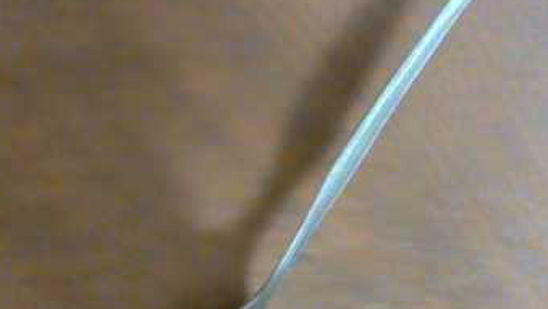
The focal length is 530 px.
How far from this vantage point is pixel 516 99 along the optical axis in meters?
0.152

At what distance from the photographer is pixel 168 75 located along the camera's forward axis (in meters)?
0.103

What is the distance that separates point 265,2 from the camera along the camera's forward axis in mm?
114

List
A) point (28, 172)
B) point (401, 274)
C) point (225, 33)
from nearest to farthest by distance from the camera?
point (28, 172), point (225, 33), point (401, 274)

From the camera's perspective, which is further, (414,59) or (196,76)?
(414,59)

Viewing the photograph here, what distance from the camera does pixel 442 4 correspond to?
0.458 ft

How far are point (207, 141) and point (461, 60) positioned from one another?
7.4 cm

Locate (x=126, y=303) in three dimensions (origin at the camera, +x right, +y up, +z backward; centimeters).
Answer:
(-2.8, -2.8, -9.7)

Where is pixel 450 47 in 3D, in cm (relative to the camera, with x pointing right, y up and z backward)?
(4.4, 2.7, -14.0)

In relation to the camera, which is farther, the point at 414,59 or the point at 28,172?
the point at 414,59

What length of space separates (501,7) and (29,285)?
5.39 inches

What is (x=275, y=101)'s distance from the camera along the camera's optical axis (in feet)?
0.376

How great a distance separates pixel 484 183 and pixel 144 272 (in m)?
0.093

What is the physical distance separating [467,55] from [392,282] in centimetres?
6.2

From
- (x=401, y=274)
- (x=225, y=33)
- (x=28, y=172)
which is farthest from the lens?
(x=401, y=274)

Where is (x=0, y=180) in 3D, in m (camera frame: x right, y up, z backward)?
(-0.048, -0.004, -0.087)

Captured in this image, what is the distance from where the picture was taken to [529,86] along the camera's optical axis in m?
0.155

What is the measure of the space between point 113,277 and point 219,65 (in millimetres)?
47

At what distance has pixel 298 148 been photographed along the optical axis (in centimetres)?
11.7

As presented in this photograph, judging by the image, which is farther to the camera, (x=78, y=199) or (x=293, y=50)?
(x=293, y=50)

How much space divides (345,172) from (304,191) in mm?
12

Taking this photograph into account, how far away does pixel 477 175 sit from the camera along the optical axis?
14.3 centimetres

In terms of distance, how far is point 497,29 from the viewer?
0.149 metres
